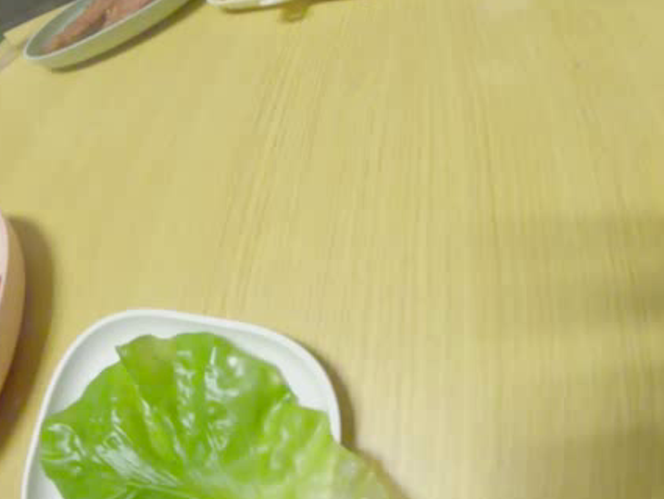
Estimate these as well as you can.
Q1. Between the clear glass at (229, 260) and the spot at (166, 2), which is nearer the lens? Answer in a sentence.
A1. I don't see the clear glass anywhere in the frame.

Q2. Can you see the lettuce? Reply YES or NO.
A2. YES.

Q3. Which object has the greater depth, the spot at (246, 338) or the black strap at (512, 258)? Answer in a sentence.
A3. I can't see the black strap here.

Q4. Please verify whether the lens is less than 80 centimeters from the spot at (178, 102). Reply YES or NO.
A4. YES.

